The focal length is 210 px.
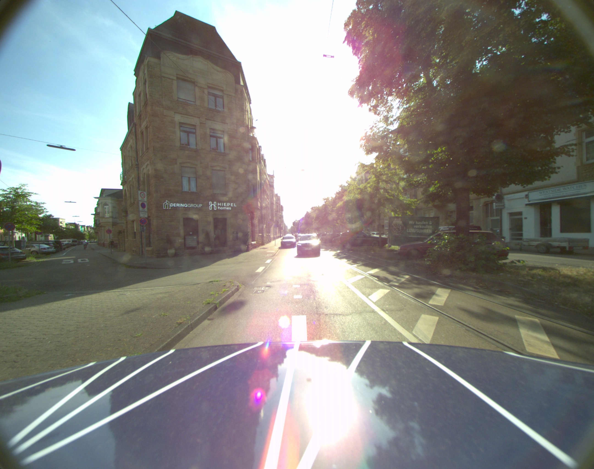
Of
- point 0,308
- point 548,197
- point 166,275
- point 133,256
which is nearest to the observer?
point 0,308

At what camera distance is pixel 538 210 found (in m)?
15.5

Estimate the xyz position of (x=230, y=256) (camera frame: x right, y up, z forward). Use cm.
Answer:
(-527, -152, 1629)

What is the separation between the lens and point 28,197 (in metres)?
17.7

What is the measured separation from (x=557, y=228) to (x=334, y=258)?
1546 cm

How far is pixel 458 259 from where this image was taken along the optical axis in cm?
664

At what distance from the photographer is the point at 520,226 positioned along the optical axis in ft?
57.4

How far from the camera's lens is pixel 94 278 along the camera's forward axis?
381 inches

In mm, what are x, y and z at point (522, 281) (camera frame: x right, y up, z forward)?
(5803, -1163, 5397)

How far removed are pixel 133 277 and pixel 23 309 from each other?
15.1 feet

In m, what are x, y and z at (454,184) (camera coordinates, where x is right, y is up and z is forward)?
(5.23, 1.74, 6.99)

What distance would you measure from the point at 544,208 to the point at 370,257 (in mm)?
14338

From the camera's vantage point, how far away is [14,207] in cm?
1712

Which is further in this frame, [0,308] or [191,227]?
[191,227]

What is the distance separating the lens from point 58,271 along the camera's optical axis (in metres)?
12.6

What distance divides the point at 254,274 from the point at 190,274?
3207 millimetres

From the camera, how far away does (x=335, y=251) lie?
1880 centimetres

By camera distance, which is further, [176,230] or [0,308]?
[176,230]

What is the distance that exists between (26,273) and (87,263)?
16.4ft

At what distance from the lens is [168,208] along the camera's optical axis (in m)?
16.0

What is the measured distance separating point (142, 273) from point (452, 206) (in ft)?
48.0

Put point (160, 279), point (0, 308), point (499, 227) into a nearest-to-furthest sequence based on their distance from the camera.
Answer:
point (0, 308), point (160, 279), point (499, 227)
